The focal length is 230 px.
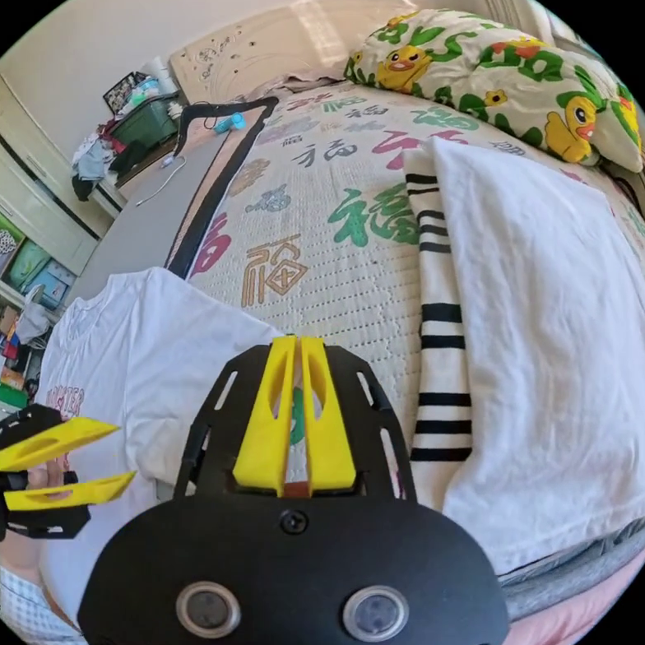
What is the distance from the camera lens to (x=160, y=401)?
0.192 m

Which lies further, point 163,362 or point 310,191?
point 310,191

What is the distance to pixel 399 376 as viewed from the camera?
154mm

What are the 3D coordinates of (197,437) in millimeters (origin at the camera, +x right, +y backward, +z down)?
(-40, -62, 37)

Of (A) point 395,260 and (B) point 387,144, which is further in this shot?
(B) point 387,144

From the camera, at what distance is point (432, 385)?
0.447 feet

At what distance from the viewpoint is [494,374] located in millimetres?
119

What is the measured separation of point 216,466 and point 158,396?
20.4cm

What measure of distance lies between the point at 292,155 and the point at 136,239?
0.387 m

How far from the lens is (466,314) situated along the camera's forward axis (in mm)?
144

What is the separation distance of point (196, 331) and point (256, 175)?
1.068ft

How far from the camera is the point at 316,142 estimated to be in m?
0.399

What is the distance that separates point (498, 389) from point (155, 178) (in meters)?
1.137

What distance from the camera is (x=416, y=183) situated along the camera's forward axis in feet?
0.677

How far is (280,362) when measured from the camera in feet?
0.321

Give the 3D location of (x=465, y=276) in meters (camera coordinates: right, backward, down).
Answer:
(0.105, -0.152, -0.035)

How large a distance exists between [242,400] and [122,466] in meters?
0.235

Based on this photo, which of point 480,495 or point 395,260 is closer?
point 480,495

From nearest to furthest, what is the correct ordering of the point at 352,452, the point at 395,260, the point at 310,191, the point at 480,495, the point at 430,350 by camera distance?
1. the point at 352,452
2. the point at 480,495
3. the point at 430,350
4. the point at 395,260
5. the point at 310,191

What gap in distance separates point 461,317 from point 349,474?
0.137 m

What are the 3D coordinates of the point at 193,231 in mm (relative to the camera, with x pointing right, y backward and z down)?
(-204, -323, -152)

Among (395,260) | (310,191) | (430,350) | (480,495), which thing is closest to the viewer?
(480,495)

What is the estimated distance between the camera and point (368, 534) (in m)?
0.038
